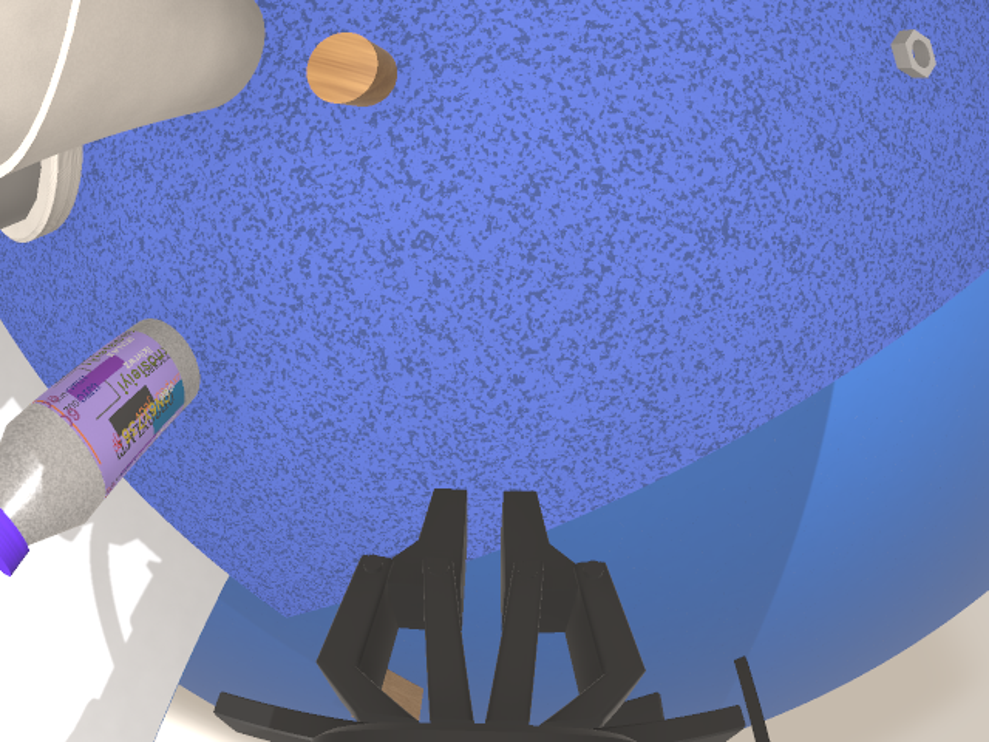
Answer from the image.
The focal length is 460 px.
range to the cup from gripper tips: 15.4 cm.
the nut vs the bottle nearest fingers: The bottle.
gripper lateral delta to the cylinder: 4.1 cm left.
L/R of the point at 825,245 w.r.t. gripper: Right.
